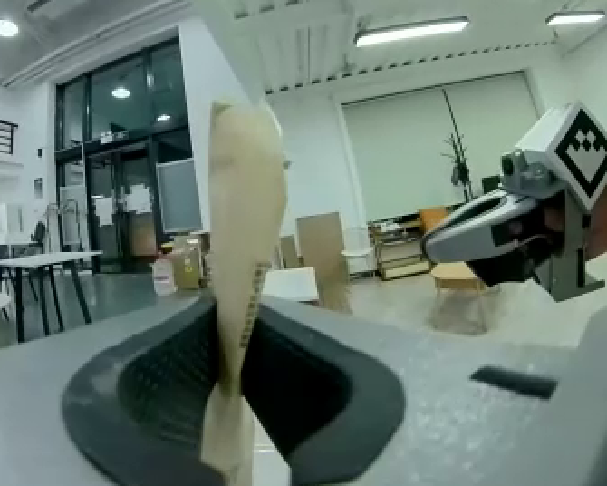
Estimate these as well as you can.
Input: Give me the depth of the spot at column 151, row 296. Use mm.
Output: 3288
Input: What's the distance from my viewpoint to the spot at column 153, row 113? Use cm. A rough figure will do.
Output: 415
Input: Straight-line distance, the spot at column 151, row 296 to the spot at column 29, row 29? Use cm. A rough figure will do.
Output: 603
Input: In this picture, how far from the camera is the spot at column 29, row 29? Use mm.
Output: 2536
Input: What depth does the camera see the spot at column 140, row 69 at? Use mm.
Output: 4035
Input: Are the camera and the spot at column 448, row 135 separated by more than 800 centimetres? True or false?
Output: false
